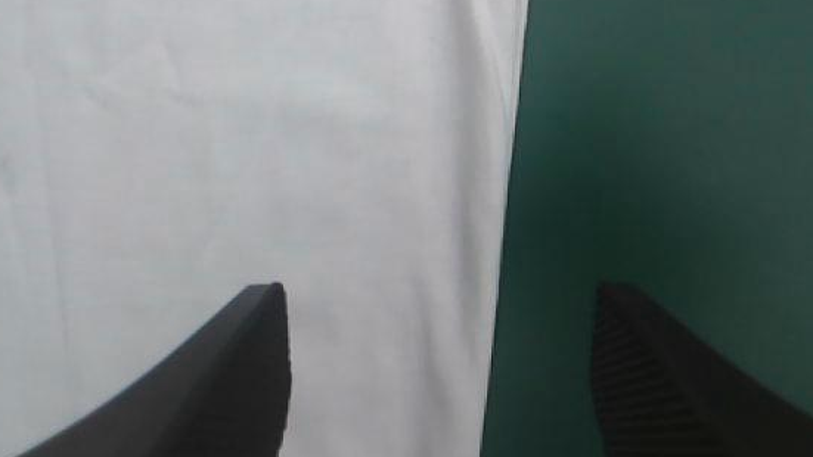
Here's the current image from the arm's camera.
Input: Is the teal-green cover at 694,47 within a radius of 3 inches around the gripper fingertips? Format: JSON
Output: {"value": false}
